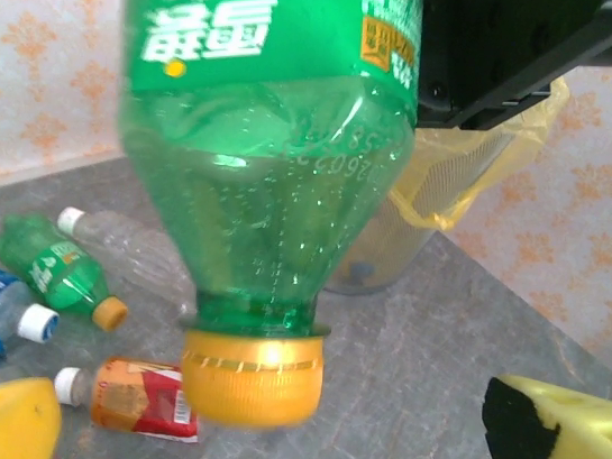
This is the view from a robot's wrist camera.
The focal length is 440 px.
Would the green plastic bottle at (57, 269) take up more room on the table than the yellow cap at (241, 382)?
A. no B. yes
B
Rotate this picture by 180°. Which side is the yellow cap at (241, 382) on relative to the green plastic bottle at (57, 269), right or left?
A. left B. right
A
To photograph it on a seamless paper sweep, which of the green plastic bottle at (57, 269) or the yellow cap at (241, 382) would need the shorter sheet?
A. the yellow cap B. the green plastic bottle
A
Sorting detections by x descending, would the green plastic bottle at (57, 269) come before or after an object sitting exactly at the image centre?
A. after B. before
A
